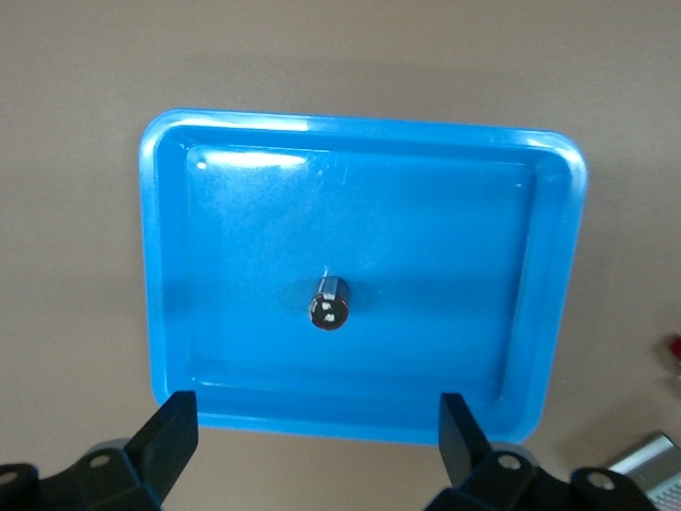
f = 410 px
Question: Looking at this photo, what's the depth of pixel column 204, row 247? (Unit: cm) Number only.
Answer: 35.2

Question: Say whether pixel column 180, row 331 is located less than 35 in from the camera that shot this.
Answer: Yes

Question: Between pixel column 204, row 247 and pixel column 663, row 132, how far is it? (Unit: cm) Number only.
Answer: 38.2

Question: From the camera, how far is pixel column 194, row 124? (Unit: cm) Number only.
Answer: 30.1

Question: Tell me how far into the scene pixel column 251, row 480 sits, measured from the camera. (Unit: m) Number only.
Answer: 0.407

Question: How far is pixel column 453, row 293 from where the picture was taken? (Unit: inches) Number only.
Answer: 14.0

